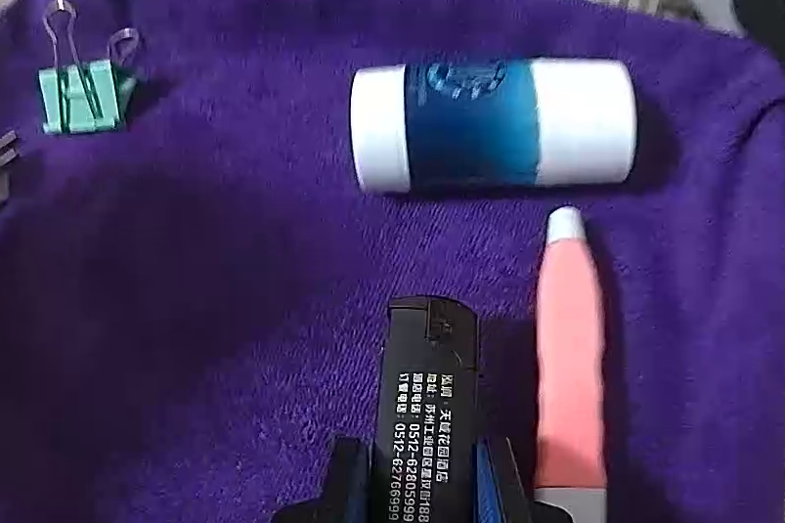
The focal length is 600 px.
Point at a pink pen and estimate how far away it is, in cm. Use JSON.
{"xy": [570, 362], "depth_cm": 13.8}
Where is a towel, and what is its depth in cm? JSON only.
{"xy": [213, 323], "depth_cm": 16.5}
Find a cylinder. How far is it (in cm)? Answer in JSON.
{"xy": [492, 127], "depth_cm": 14.8}
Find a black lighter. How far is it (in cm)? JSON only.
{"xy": [428, 450], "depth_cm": 11.7}
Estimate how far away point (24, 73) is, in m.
0.22
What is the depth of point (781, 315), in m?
0.12
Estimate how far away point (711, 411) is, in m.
0.12
